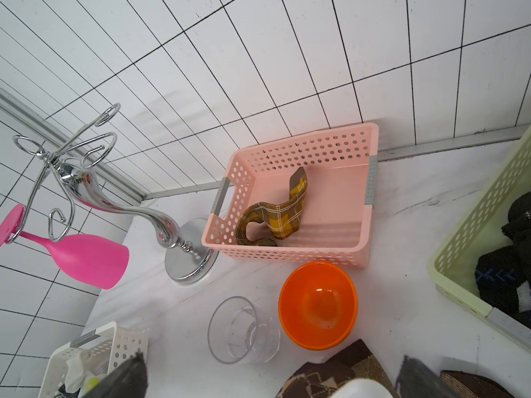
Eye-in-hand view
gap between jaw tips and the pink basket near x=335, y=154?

17.2 in

